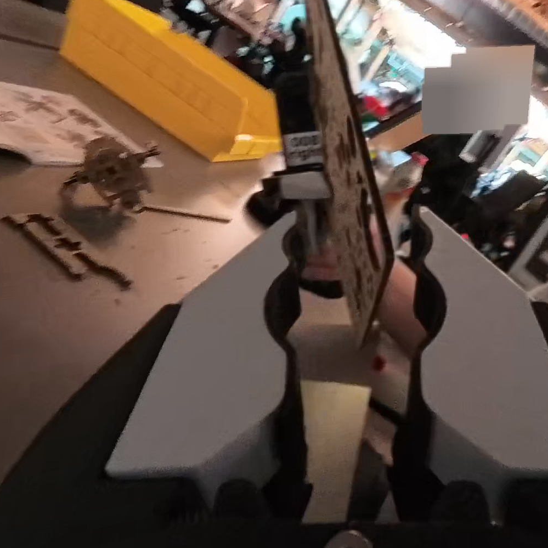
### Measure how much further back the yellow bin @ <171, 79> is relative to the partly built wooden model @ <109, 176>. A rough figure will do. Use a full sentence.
The depth of the yellow bin @ <171, 79> exceeds that of the partly built wooden model @ <109, 176> by 23 centimetres.

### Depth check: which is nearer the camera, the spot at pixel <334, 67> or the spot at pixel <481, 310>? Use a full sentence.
Checking the spot at pixel <334, 67> against the spot at pixel <481, 310>, the one with less depth is the spot at pixel <481, 310>.

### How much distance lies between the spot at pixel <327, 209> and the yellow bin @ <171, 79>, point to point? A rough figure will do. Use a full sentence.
Going straight from the spot at pixel <327, 209> to the yellow bin @ <171, 79> covers 43 centimetres.

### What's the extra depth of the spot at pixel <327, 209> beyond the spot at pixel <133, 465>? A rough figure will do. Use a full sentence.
Compared with the spot at pixel <133, 465>, the spot at pixel <327, 209> is farther from the lens by 22 centimetres.

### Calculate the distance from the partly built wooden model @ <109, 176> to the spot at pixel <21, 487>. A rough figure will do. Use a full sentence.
The direct distance between the partly built wooden model @ <109, 176> and the spot at pixel <21, 487> works out to 35 centimetres.

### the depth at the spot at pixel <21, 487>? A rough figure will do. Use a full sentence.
Looking through the camera, the spot at pixel <21, 487> is about 7 centimetres away.

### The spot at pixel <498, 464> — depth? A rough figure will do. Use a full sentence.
The spot at pixel <498, 464> lies at roughly 6 centimetres from the camera.

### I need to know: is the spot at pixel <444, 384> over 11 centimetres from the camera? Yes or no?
no

